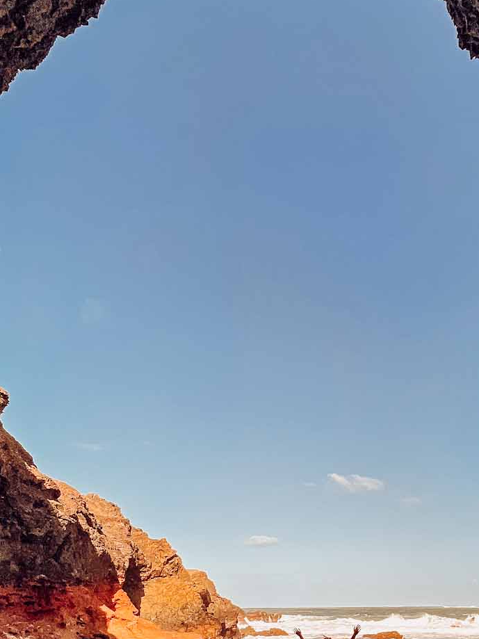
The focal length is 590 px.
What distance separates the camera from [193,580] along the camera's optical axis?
17.1 m

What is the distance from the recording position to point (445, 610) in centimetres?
5032

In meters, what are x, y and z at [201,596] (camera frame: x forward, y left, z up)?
(16.57, 1.13, -8.45)

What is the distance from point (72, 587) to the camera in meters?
11.8

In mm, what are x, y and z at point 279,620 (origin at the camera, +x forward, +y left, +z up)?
(40314, -3008, -22779)

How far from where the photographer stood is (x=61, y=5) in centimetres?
652

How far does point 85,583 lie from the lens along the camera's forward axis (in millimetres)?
12093

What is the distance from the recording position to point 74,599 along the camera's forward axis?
468 inches

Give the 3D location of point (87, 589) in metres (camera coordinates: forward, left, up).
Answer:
(12.27, 3.25, -5.95)

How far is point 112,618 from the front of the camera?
1317 centimetres

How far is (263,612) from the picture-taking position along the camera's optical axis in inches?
2124

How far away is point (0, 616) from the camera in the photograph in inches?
400
